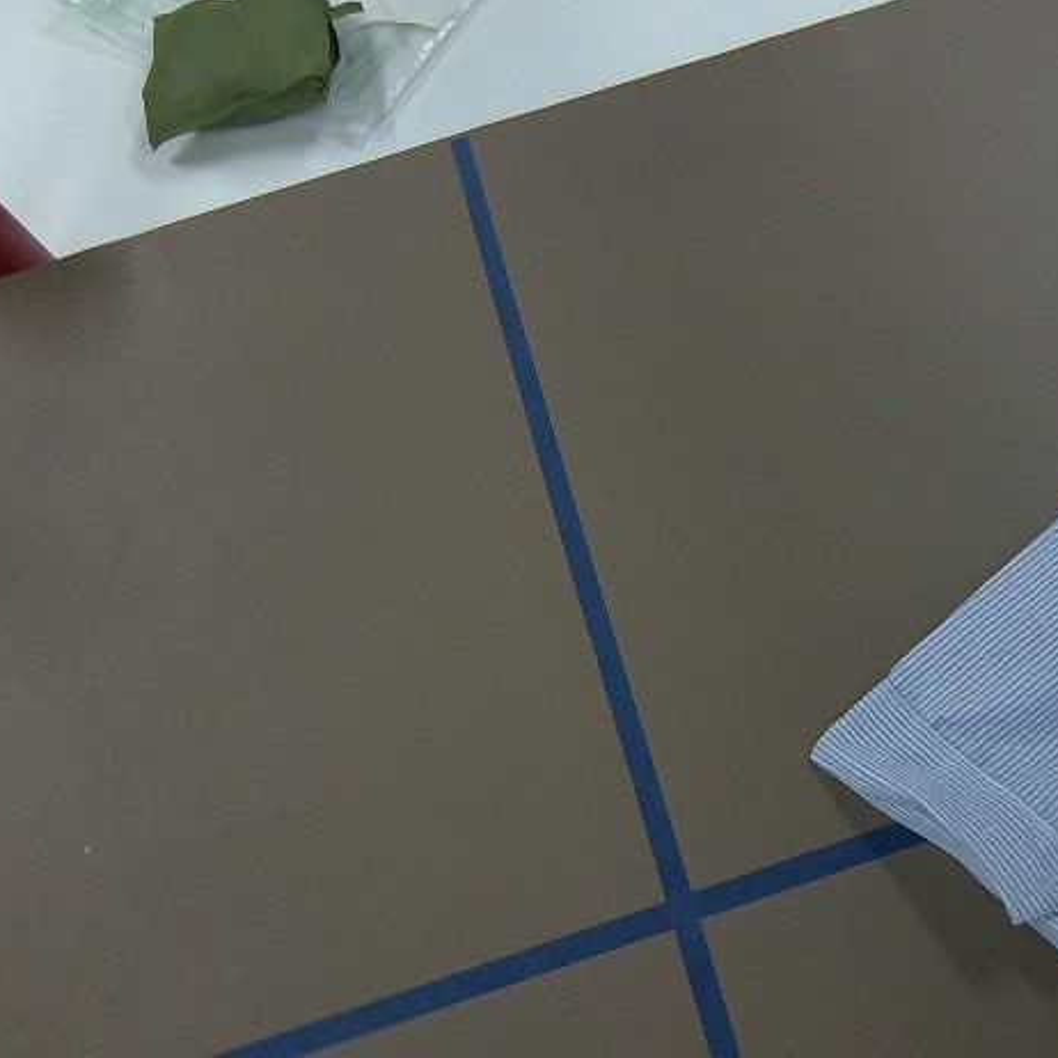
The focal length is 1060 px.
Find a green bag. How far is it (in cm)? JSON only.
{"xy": [248, 60], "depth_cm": 68.1}
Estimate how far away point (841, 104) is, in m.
0.542
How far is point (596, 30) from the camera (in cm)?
72.4
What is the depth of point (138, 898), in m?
0.412
